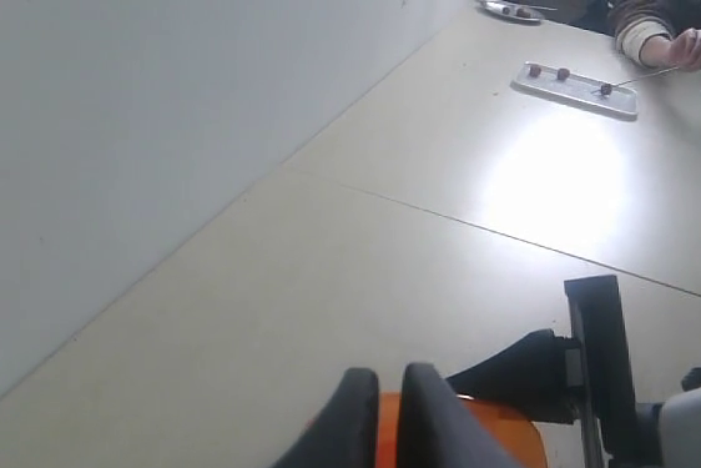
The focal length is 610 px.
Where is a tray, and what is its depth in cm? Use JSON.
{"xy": [578, 87], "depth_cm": 126.7}
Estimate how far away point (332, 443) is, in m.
0.086
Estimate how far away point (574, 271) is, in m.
0.677
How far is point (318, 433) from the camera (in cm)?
8.9
